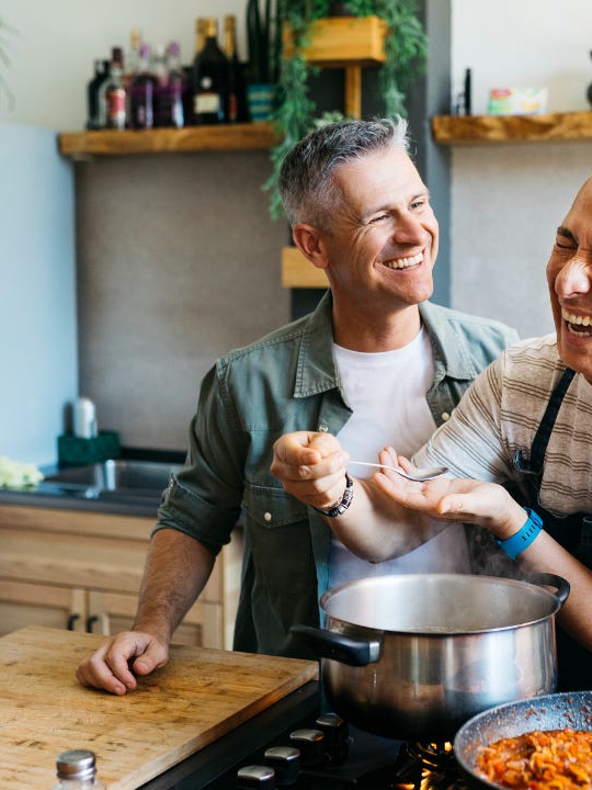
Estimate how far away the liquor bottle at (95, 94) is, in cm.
393.6
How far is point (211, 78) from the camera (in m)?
3.758
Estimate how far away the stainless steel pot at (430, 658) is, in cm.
120.8
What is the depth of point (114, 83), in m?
3.846
